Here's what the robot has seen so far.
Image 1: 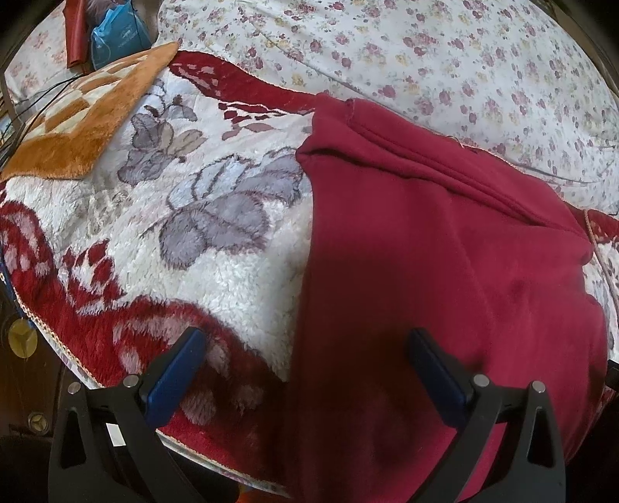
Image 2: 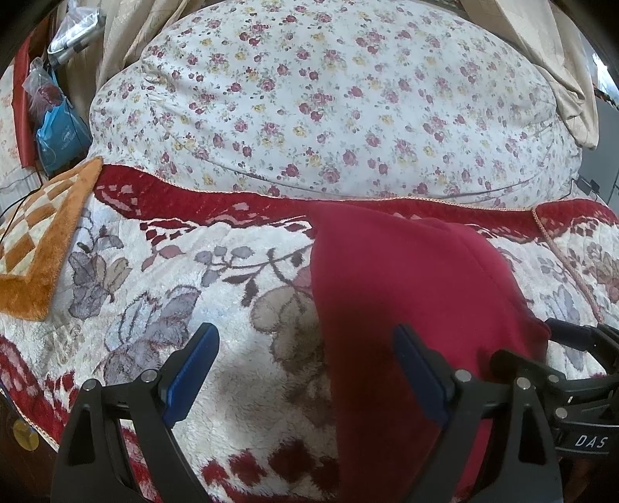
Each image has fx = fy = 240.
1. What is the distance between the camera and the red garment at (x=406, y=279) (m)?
0.150
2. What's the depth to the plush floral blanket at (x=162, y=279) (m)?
0.256
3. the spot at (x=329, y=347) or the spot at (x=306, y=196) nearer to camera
spot at (x=329, y=347)
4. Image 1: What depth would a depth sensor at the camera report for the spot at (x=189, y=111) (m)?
0.271
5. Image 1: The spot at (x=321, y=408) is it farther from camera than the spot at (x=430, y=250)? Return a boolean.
False
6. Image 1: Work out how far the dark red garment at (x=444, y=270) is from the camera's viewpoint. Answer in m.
0.125
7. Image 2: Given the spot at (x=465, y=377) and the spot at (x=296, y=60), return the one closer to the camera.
spot at (x=465, y=377)
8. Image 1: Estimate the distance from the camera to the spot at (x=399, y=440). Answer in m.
0.086
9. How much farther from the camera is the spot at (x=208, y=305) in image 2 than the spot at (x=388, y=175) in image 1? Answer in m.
0.046
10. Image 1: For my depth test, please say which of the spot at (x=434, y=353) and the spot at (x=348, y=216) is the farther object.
spot at (x=348, y=216)
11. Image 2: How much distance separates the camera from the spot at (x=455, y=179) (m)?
0.410
